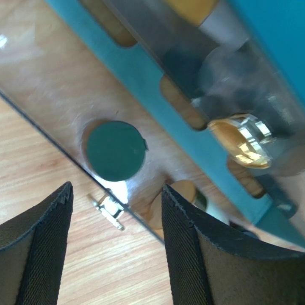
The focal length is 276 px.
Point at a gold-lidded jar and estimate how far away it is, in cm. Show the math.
Pixel: (241, 140)
Edge pixels: (229, 116), (269, 166)
Apparent span = sqrt((269 - 229)^2 + (166 - 116)^2) = 64 px
Real span ≈ 3.5 cm
Depth = focal length * real span / apparent span = 276 * 3.5 / 64 = 15.1 cm
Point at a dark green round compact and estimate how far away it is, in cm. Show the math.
Pixel: (115, 150)
Edge pixels: (98, 126), (134, 175)
Apparent span = sqrt((134 - 98)^2 + (175 - 126)^2) = 61 px
Real span ≈ 5.8 cm
Depth = focal length * real span / apparent span = 276 * 5.8 / 61 = 26.2 cm
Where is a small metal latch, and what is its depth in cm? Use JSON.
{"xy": [110, 211], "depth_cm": 25.8}
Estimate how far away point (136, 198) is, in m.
0.272
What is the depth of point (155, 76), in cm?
26.0
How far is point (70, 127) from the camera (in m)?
0.247
